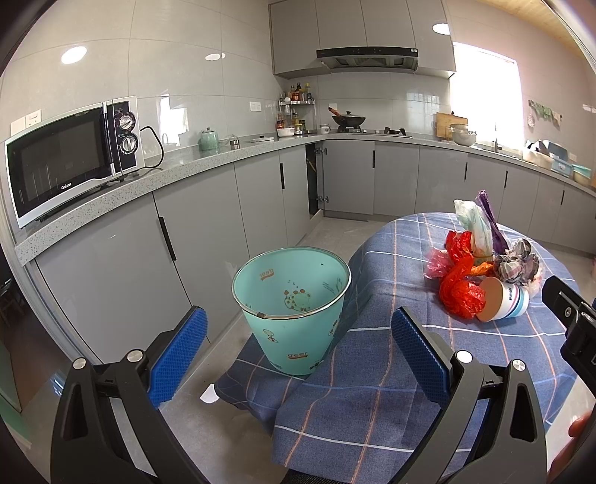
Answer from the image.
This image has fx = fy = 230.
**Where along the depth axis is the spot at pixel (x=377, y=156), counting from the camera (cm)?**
170.8 cm

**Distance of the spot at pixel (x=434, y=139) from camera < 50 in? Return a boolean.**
false

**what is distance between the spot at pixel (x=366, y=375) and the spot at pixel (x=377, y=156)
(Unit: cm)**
179.2 cm

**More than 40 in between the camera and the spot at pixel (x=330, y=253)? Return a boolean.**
false

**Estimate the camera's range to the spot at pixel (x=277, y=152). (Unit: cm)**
114.6 cm

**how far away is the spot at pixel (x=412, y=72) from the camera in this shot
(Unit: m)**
1.584 m

